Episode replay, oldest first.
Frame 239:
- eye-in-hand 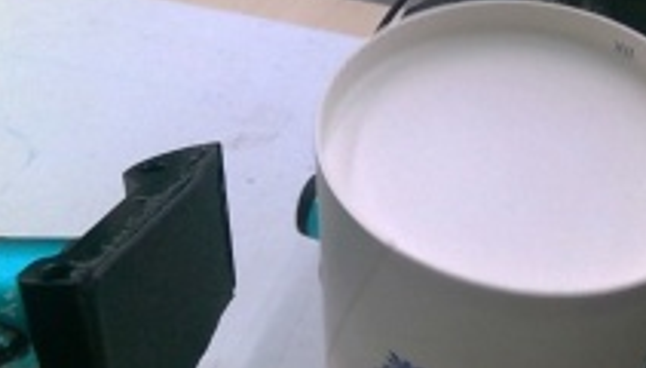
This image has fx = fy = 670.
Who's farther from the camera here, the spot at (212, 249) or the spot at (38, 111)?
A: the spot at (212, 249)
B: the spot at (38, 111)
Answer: B
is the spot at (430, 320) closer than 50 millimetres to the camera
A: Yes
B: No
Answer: B
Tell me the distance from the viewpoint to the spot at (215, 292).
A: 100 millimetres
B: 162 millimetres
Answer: A
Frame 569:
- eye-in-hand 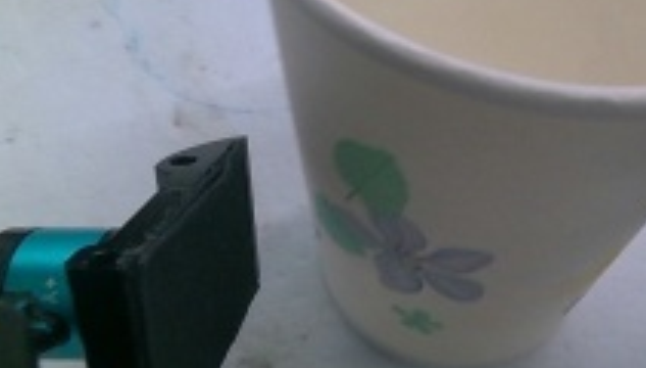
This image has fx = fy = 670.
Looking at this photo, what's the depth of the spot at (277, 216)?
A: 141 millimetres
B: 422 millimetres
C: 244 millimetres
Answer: A
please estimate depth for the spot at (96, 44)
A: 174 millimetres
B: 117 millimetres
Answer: A
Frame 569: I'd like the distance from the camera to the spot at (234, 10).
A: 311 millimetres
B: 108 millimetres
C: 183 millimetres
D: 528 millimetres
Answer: C
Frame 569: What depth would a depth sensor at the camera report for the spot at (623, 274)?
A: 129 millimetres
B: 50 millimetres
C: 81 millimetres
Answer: A
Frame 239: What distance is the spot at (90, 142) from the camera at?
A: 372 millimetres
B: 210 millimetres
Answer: A
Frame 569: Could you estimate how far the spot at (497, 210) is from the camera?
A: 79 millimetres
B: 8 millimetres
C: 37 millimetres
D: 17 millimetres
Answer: A
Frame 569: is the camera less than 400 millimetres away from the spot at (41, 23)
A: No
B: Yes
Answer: B
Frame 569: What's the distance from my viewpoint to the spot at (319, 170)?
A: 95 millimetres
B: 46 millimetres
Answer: A
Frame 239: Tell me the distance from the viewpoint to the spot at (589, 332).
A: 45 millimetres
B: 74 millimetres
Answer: B
